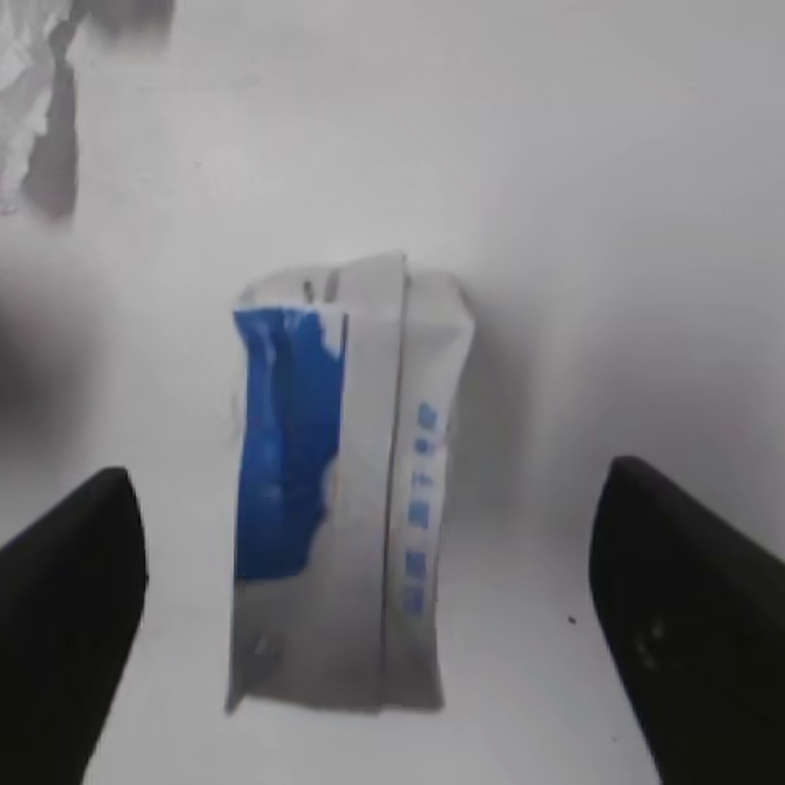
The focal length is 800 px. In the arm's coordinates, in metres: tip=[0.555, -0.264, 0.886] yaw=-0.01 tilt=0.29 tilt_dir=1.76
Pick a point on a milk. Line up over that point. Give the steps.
Milk: at (342, 493)
Going straight down, the gripper lands at: (372, 523)
Offset right in the picture ~ -0.004 m
Offset up in the picture ~ 0.005 m
Picture right, in the arm's axes = (cos(yaw), sin(yaw)) = (cos(-0.01), sin(-0.01)) = (1.000, -0.010)
Picture up, in the arm's axes = (-sin(yaw), cos(yaw)) = (0.010, 1.000)
Move = offset right * picture right + offset up * picture up = -0.004 * (1.000, -0.010) + 0.005 * (0.010, 1.000) = (-0.004, 0.005) m
Goal = tip + move = (0.555, -0.264) + (-0.004, 0.005) = (0.551, -0.259) m
Length of the move = sqrt((-0.004)**2 + 0.005**2) = 0.006 m
Lined up before the move (within 0.02 m)? 0.006 < 0.02, so yes
